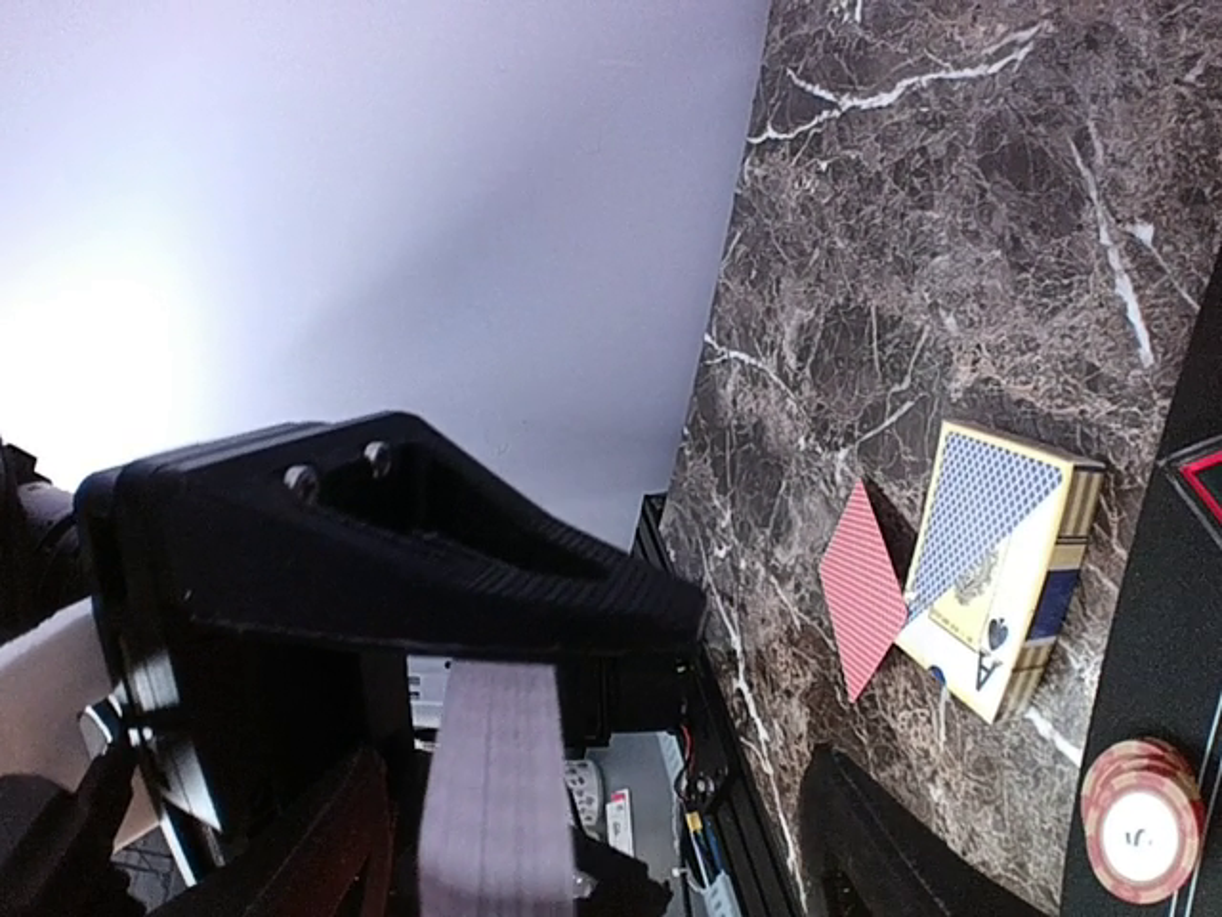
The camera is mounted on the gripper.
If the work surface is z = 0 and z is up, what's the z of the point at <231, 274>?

approx. 15.8in

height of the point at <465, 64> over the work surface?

approx. 8.4in

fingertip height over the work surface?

approx. 6.6in

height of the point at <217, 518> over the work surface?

approx. 8.8in

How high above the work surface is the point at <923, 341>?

approx. 0.0in

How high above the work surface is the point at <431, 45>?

approx. 9.5in

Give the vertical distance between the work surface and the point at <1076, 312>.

approx. 0.0in

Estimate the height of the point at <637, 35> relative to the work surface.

approx. 3.4in

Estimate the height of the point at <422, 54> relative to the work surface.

approx. 9.8in

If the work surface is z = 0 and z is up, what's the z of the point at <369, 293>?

approx. 10.8in

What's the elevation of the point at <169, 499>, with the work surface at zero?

approx. 9.1in

